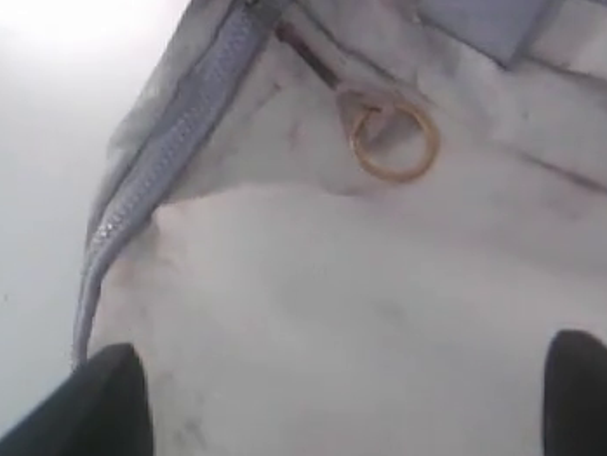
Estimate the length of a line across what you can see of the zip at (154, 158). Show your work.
True size ≈ 1.7 cm
Edges: (140, 150), (180, 174)
Apparent size = √((180 - 140)² + (174 - 150)²) = 47 px
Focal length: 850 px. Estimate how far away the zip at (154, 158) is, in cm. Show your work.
Depth = focal length × true size / apparent size = 850 × 1.7 / 47 = 30.7 cm
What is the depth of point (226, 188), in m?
0.308
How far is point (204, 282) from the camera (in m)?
0.292
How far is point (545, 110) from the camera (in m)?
0.275
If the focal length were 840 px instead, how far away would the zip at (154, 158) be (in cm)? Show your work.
Depth = focal length × true size / apparent size = 840 × 1.7 / 47 = 30.4 cm
